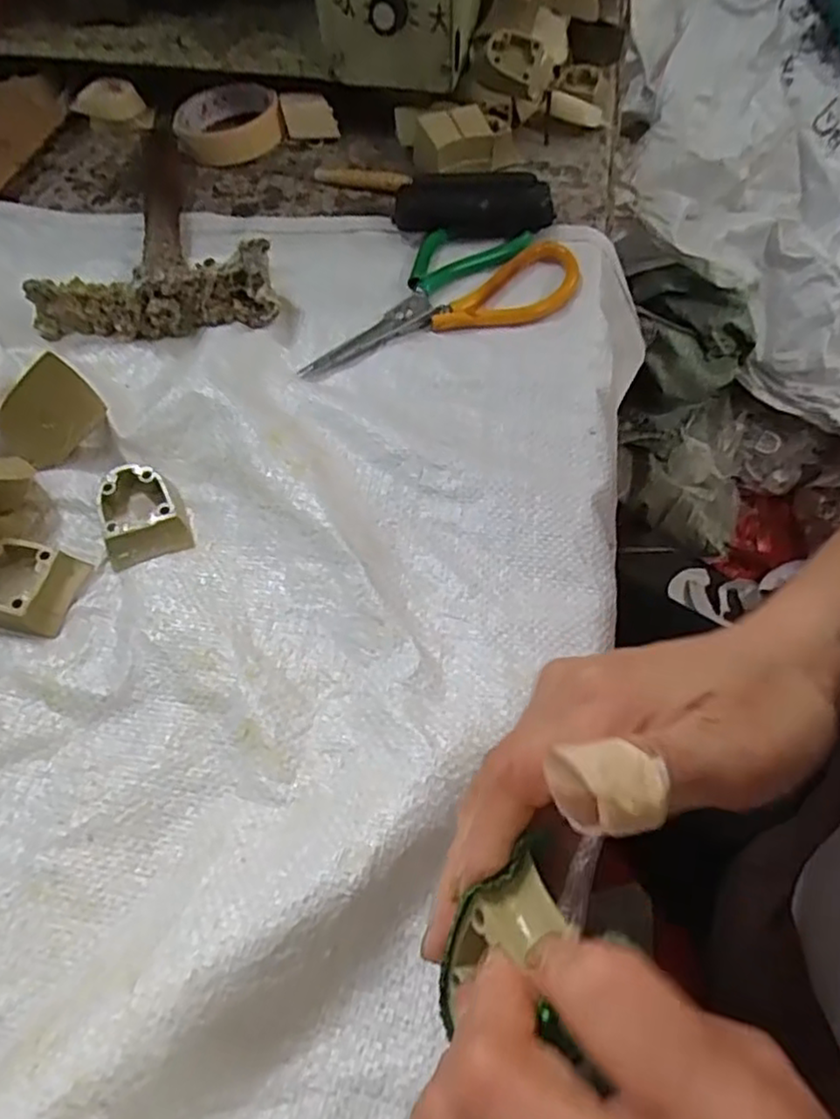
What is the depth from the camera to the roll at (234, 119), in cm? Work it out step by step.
Edge pixels: (172, 126), (282, 126)
Physical span across the line of sight ≈ 8.8 cm
Span in the image = 282 - 172 = 110 px
Focal length ≈ 690 px
Depth = focal length * physical span / span in the image = 690 * 8.8 / 110 = 55.2 cm
